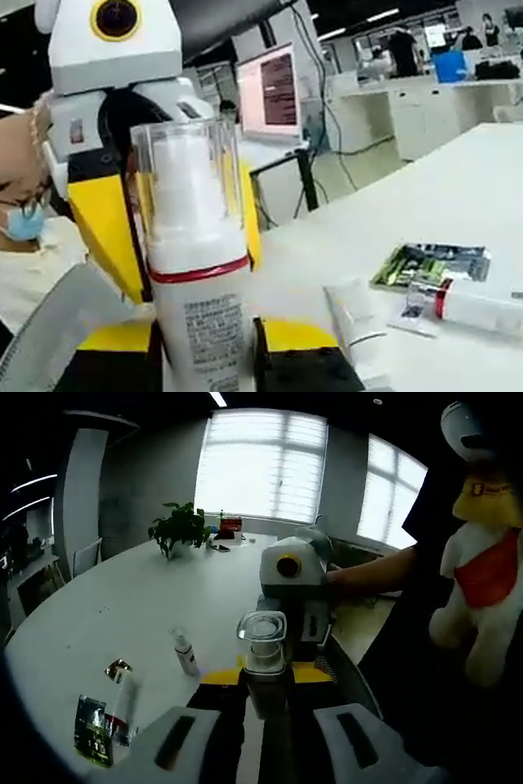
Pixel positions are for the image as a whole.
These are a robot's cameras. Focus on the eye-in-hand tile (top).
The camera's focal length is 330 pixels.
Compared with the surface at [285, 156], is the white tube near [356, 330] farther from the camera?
no
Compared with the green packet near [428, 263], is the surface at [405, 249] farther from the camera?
yes
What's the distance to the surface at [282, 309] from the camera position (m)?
0.431 m
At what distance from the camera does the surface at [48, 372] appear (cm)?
19.7 cm
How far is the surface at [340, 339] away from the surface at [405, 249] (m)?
0.205 m
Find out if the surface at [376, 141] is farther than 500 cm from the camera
no
